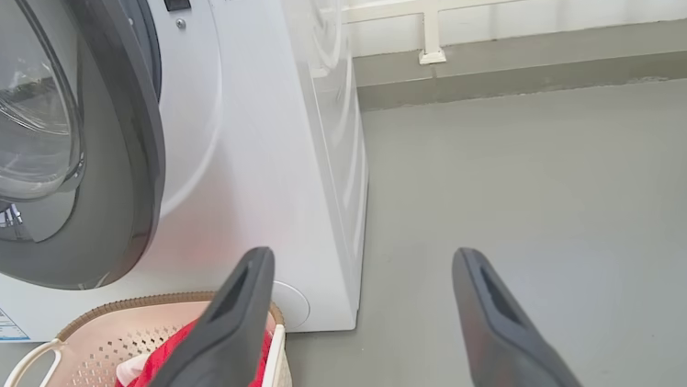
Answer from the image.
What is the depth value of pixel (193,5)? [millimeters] 391 mm.
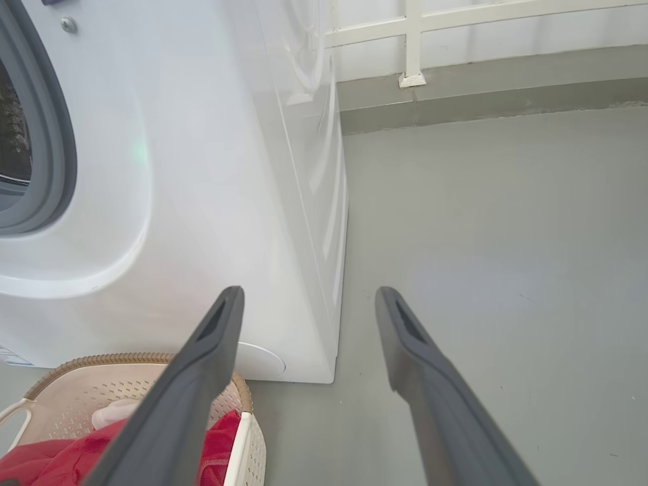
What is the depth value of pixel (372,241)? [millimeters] 628 mm.
